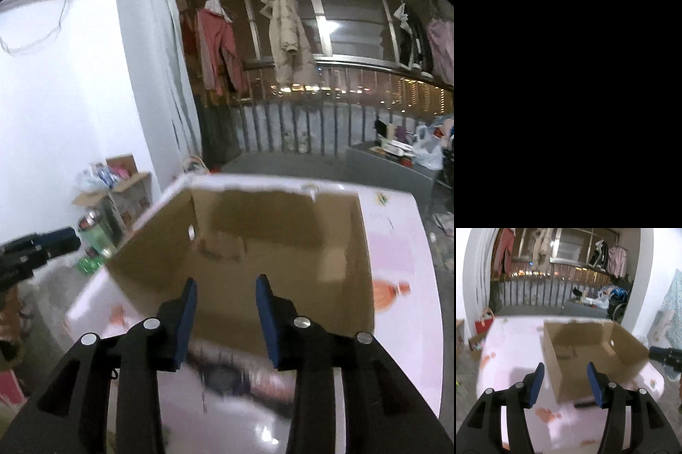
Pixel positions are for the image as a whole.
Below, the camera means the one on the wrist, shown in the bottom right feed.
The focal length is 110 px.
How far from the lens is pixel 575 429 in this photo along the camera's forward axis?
18.0 centimetres

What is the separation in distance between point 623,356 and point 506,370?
16.63 inches

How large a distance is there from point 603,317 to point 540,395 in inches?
46.81

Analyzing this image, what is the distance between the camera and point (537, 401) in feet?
0.73

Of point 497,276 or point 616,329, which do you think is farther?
point 497,276

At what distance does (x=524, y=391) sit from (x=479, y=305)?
139.5 centimetres

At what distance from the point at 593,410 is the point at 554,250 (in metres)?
2.61

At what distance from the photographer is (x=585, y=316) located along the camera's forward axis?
4.265 ft

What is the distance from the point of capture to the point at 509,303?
2.00 m

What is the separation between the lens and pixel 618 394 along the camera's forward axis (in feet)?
0.21

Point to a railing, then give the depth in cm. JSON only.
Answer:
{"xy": [548, 290], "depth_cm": 210.9}

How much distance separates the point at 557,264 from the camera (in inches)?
71.08

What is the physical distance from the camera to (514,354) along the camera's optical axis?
337 millimetres

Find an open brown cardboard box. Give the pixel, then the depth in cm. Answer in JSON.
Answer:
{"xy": [600, 349], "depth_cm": 42.7}

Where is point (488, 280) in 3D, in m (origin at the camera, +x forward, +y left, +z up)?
(0.836, 0.943, 0.710)

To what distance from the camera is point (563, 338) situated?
39.1 cm

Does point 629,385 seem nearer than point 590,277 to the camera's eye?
Yes

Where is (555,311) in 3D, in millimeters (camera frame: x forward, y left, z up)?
(2089, 273, 600)

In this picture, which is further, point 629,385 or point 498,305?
point 498,305
